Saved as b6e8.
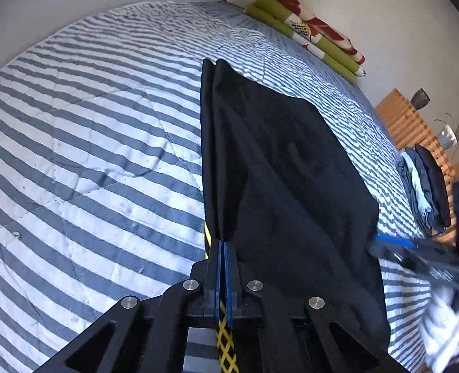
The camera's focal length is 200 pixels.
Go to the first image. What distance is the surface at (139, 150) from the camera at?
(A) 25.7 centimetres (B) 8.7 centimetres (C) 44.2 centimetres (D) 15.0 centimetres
(D)
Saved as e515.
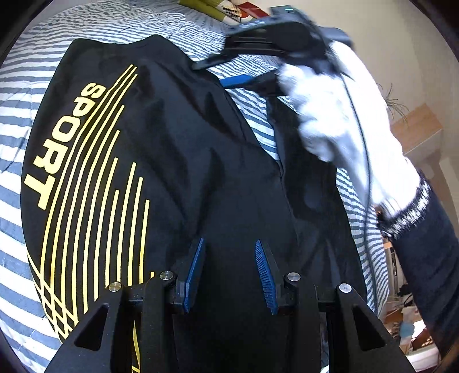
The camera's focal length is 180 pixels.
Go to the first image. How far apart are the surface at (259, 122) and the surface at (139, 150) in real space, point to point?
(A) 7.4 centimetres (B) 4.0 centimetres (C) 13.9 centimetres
(C)
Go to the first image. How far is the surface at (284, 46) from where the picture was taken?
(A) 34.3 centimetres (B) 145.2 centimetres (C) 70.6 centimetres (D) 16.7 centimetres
(C)
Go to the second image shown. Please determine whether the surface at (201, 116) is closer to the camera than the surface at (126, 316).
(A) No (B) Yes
(A)
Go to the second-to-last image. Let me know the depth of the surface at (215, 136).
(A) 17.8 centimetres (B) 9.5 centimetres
(A)
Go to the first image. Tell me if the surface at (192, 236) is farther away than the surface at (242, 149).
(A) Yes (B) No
(B)
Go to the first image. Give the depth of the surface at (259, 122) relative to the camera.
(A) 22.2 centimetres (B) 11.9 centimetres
(A)
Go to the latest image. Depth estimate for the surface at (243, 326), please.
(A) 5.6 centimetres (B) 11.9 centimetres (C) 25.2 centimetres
(B)
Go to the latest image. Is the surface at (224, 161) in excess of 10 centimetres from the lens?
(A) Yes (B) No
(A)
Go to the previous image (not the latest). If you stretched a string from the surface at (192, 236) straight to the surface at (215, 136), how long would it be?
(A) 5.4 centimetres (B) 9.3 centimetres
(B)
